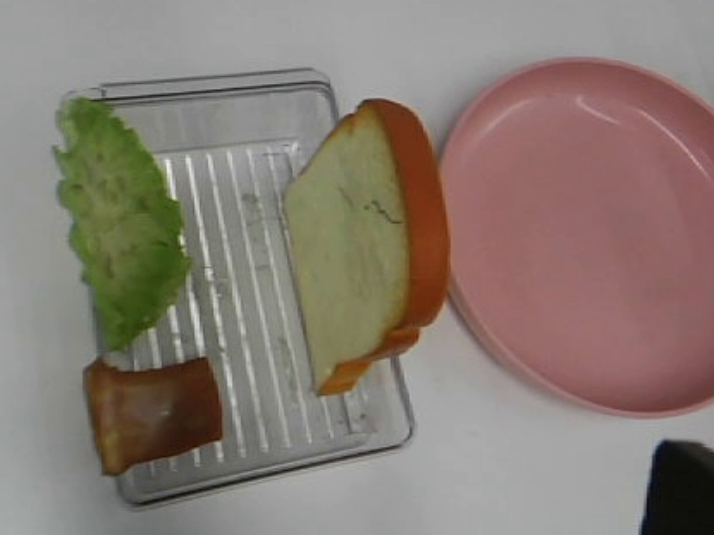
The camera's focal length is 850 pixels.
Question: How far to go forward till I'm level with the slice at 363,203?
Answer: Still 238 mm.

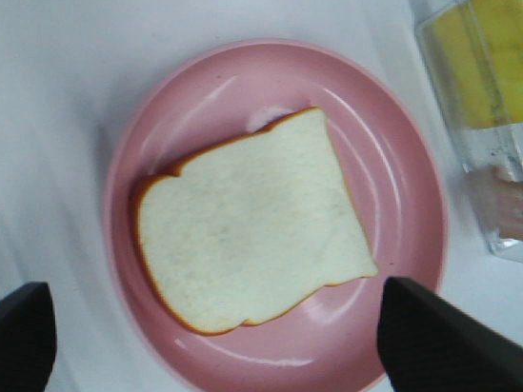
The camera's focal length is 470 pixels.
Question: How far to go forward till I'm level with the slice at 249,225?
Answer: Still 134 mm.

